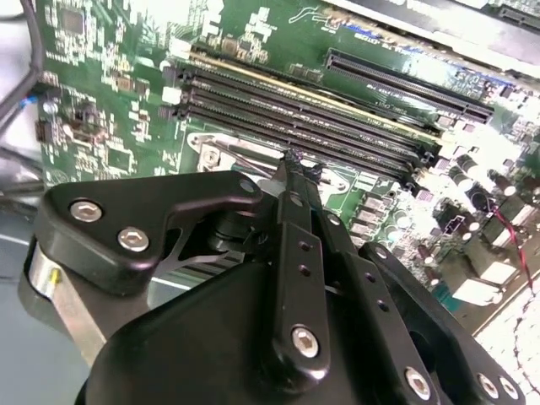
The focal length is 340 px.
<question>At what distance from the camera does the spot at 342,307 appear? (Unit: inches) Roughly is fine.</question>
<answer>3 inches</answer>
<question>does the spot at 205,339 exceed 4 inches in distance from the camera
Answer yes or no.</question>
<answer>no</answer>
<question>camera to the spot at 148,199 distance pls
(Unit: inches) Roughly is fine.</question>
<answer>3 inches</answer>
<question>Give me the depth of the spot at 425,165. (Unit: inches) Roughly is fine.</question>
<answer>7 inches</answer>
